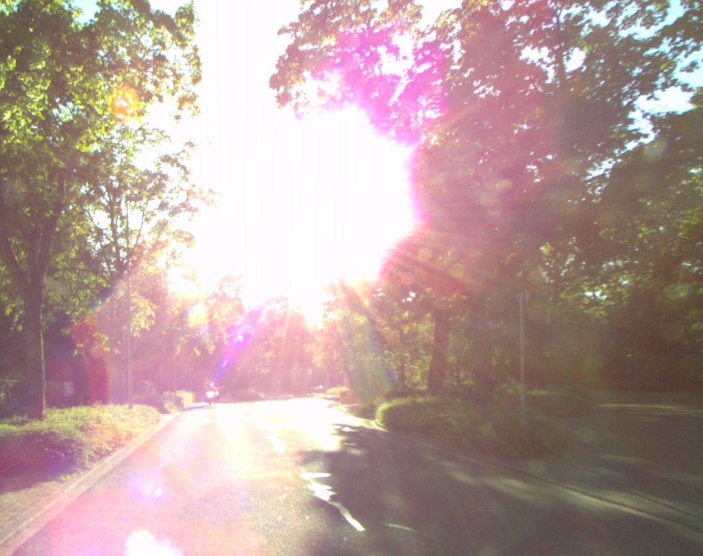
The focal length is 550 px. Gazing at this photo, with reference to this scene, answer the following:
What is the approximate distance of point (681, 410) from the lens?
22013 millimetres

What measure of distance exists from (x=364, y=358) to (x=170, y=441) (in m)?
43.5

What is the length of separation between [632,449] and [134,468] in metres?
9.98

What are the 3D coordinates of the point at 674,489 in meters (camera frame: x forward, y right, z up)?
(8.46, 4.27, -2.97)

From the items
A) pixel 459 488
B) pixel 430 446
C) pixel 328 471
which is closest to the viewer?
pixel 459 488

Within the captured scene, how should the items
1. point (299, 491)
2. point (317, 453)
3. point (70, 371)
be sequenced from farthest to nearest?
point (70, 371) → point (317, 453) → point (299, 491)

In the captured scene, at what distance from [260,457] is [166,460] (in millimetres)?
2083

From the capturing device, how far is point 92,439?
977 cm

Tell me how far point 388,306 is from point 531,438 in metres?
25.2

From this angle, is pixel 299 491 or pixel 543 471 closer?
pixel 299 491

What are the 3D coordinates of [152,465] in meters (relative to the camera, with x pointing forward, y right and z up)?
(10.22, -4.02, -3.75)

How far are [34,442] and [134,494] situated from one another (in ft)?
7.20

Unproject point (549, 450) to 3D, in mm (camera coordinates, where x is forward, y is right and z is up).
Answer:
(11224, 3602, -3310)

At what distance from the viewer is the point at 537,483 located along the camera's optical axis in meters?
9.06

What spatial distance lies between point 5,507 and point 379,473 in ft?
19.8

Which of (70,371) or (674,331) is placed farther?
(674,331)

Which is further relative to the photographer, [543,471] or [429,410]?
[429,410]

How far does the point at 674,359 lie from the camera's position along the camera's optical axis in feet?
131

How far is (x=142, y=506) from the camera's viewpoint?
6.60 meters

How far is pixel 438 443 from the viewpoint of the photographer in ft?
45.4

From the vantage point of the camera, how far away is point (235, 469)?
30.9 ft

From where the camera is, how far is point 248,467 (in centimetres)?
981

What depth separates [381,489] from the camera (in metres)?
8.02
